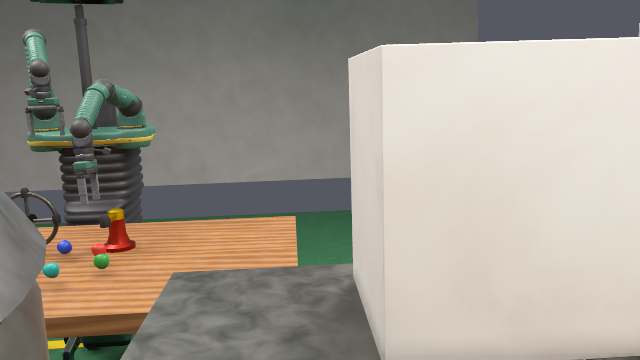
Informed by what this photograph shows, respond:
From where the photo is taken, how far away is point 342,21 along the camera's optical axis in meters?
7.845

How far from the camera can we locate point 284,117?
316.50 inches

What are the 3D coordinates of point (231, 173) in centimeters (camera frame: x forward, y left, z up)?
(814.0, 132.7, 9.7)

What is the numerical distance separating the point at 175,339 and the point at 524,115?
56.6 cm

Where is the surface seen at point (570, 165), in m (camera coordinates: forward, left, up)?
(0.648, -0.299, 0.017)

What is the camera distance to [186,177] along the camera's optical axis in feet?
26.617

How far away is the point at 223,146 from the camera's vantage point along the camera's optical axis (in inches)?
317.44

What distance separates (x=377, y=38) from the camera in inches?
311.60

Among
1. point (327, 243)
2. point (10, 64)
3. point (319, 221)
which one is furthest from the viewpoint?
point (10, 64)

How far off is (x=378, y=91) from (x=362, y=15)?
7.576 meters

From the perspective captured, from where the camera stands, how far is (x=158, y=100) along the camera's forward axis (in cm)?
789.3

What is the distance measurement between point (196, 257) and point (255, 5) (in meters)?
6.470

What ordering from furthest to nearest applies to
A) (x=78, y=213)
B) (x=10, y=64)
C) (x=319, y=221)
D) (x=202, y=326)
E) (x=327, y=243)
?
(x=10, y=64) → (x=319, y=221) → (x=327, y=243) → (x=78, y=213) → (x=202, y=326)

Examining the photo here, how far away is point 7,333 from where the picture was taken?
1.118ft

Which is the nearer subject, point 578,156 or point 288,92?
point 578,156

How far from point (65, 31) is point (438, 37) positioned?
533.4 cm

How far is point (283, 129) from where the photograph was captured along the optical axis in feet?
26.474

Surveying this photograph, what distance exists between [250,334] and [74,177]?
81.25 inches

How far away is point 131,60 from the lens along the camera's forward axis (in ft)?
25.506

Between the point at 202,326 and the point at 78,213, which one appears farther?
the point at 78,213

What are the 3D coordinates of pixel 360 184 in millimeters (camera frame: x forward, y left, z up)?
(847, -63, -7)

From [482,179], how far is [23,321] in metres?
0.491
